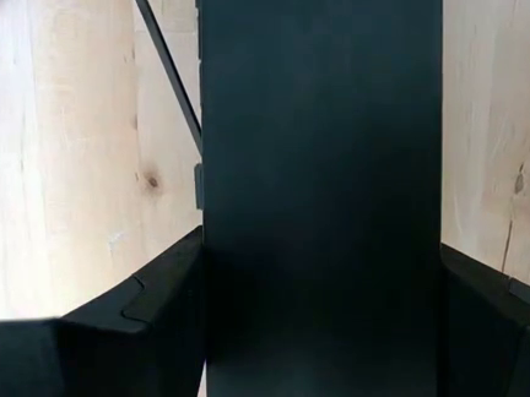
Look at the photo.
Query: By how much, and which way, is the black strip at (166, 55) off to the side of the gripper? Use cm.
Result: Roughly 5 cm left for the black strip at (166, 55).
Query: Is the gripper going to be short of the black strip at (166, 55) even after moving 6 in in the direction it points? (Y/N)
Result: N
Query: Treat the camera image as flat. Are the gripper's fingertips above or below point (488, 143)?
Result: In the camera image, the gripper's fingertips are below point (488, 143).
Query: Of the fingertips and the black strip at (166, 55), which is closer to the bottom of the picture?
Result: The fingertips are nearer the bottom of the picture than the black strip at (166, 55).
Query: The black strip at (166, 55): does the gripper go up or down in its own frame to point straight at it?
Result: For pointing at the black strip at (166, 55), the required vertical shift in the end effector's frame is up.
